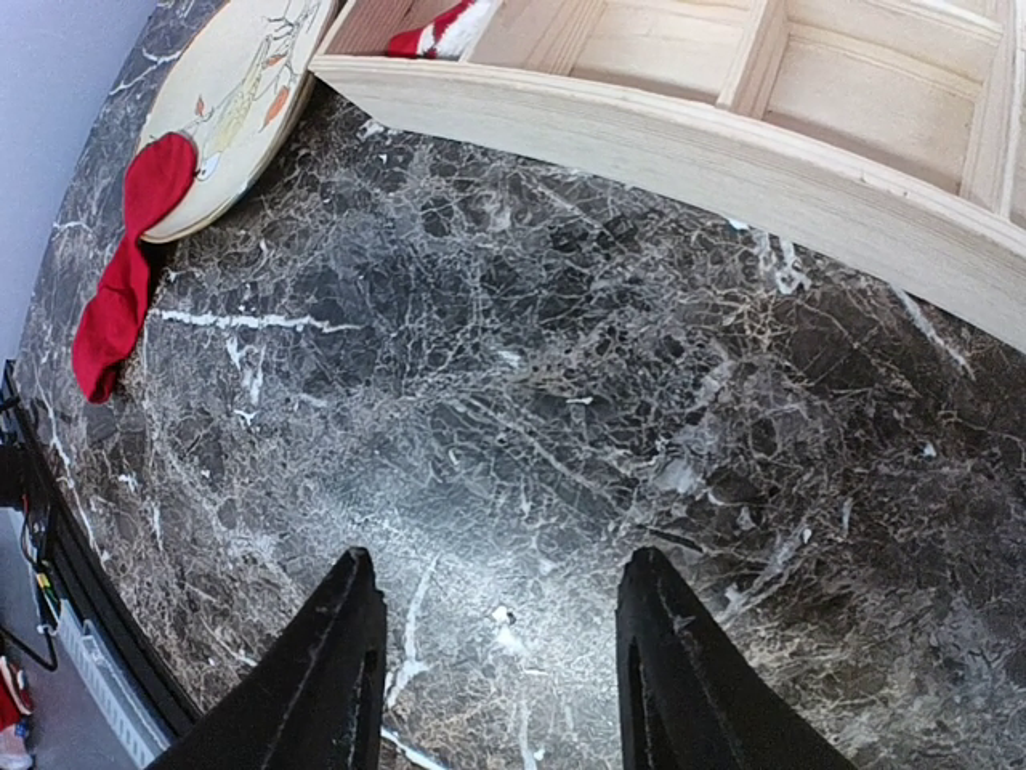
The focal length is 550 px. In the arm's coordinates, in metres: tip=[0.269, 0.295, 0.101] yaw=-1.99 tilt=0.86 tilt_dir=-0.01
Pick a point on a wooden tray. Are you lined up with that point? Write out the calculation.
Wooden tray: at (850, 127)
Spot straight below the gripper: (630, 527)
Gap right in the picture ≈ 0.084 m
Gap up in the picture ≈ 0.123 m
Picture right, in the arm's axes = (cos(yaw), sin(yaw)) = (cos(-1.99), sin(-1.99)) = (-0.407, -0.913)
Picture up, in the arm's axes = (-sin(yaw), cos(yaw)) = (0.913, -0.407)
Move = gap right × picture right + gap up × picture up = 0.084 × (-0.407, -0.913) + 0.123 × (0.913, -0.407) = (0.078, -0.127) m
Goal = tip + move = (0.269, 0.295) + (0.078, -0.127) = (0.347, 0.168) m
Distance to move = √(0.078² + (-0.127)²) = 0.149 m
Lined up (within 0.02 m)? 0.149 ≥ 0.02, so no
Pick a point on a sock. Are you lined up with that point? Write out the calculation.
Sock: at (157, 177)
Spot straight below the gripper: (630, 527)
Gap right in the picture ≈ -0.280 m
Gap up in the picture ≈ 0.197 m
Picture right, in the arm's axes = (cos(yaw), sin(yaw)) = (cos(-1.99), sin(-1.99)) = (-0.407, -0.913)
Picture up, in the arm's axes = (-sin(yaw), cos(yaw)) = (0.913, -0.407)
Move = gap right × picture right + gap up × picture up = -0.280 × (-0.407, -0.913) + 0.197 × (0.913, -0.407) = (0.294, 0.175) m
Goal = tip + move = (0.269, 0.295) + (0.294, 0.175) = (0.563, 0.470) m
Distance to move = √(0.294² + 0.175²) = 0.342 m
Lined up (within 0.02 m)? 0.342 ≥ 0.02, so no
